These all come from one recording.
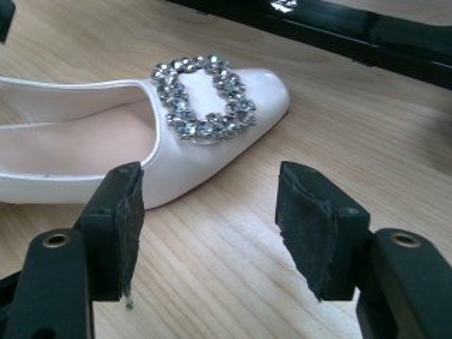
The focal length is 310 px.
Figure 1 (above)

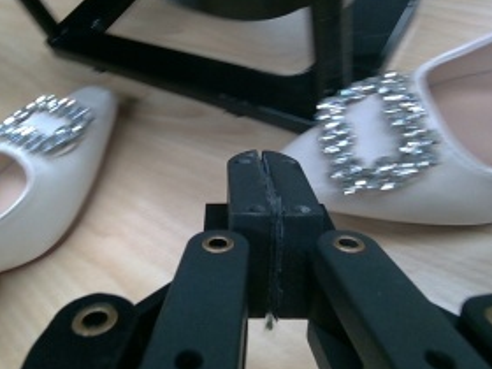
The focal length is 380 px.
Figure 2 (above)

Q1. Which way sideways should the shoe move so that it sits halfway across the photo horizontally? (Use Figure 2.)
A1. left

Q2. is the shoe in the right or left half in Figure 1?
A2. left

